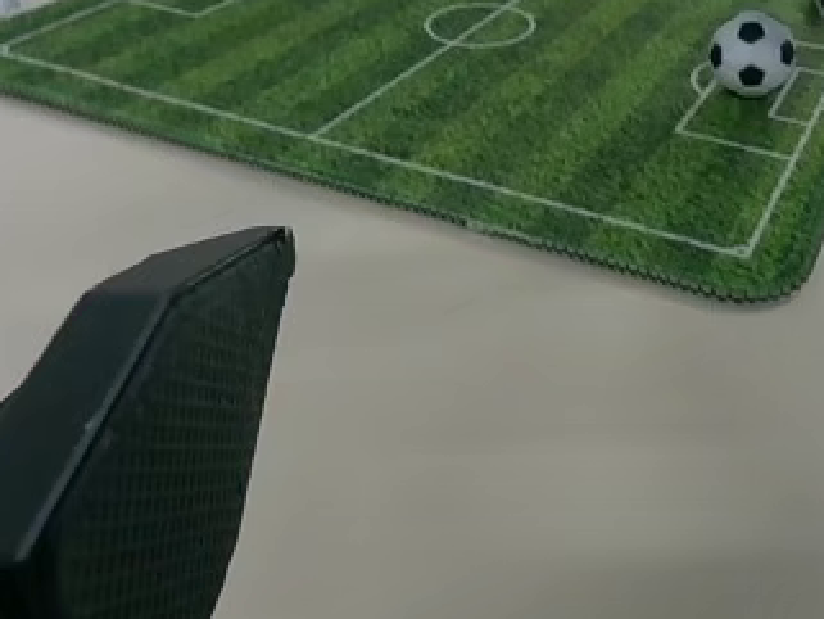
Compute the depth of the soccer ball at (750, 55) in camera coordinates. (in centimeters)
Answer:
approximately 26.6 cm
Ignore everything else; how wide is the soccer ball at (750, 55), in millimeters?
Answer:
approximately 23 mm
